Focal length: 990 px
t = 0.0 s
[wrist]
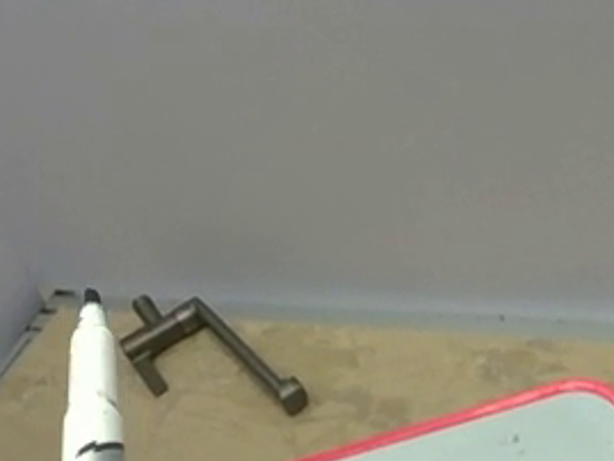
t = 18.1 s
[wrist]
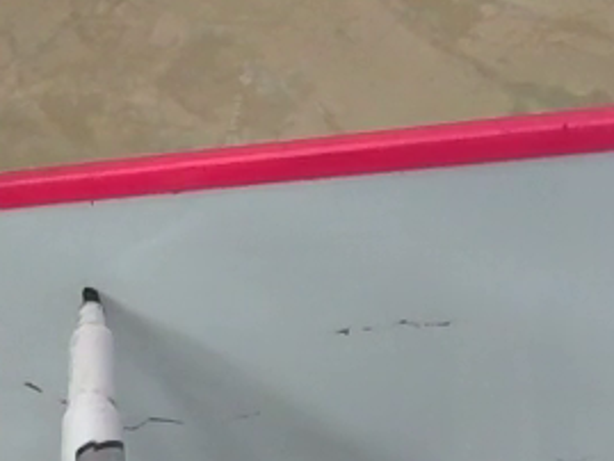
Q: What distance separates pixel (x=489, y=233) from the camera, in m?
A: 0.161 meters.
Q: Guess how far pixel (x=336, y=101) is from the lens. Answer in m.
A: 0.467 meters.
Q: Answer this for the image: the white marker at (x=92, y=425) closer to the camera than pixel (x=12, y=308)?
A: Yes.
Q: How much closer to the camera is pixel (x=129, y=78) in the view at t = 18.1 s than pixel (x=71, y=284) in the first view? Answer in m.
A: 0.581 meters.
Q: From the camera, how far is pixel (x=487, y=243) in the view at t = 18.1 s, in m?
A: 0.161 meters.
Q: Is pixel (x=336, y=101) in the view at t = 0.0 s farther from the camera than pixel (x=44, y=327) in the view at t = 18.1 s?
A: Yes.
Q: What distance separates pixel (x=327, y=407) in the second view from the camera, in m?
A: 0.177 meters.
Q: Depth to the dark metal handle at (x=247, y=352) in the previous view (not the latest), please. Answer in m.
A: 0.858 meters.
